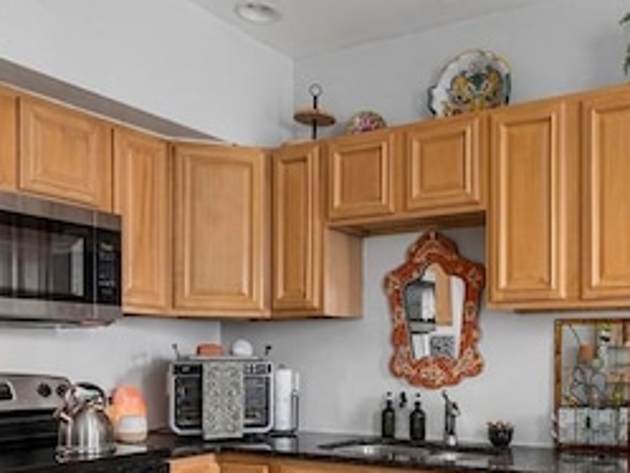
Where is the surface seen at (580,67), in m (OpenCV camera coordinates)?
(1.14, -0.71, 3.04)

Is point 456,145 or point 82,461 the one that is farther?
point 456,145

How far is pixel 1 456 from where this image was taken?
268 centimetres

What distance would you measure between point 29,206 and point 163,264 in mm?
675

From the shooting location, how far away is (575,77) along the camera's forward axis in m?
3.04

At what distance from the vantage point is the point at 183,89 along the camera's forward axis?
11.2ft

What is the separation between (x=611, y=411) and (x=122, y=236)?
2.15m

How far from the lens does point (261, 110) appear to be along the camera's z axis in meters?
3.80

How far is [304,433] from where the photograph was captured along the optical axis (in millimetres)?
3514

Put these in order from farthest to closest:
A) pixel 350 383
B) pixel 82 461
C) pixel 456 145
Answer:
pixel 350 383
pixel 456 145
pixel 82 461

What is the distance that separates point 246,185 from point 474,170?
115 cm

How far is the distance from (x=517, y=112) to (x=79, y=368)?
84.7 inches

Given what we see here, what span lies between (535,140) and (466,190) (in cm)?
33

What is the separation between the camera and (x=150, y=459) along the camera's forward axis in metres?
2.70

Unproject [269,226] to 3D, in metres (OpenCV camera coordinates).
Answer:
(-0.19, -0.03, 3.54)

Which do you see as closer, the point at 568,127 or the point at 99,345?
the point at 568,127

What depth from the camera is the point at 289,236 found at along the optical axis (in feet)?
11.3

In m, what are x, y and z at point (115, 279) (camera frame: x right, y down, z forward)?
(-0.78, 0.19, 3.07)

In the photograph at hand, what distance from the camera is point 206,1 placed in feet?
11.4

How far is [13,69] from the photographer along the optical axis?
2.86 m

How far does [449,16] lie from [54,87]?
1679mm

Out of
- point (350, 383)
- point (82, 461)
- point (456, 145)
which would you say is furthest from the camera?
point (350, 383)
